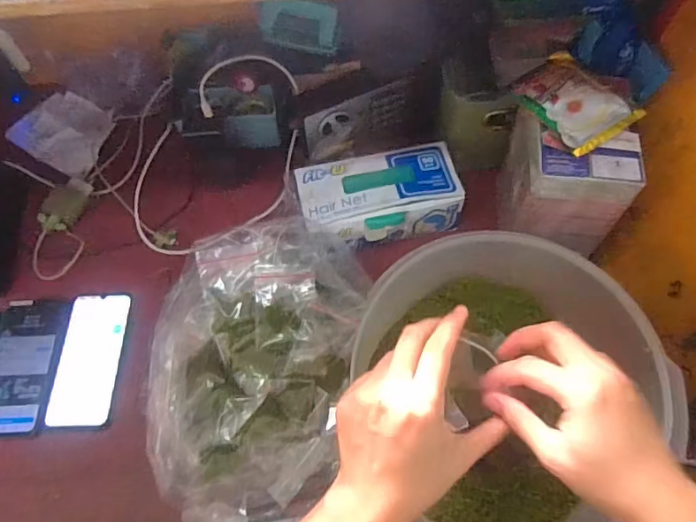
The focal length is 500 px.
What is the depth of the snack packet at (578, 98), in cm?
53.7
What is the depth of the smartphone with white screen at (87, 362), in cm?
63.1
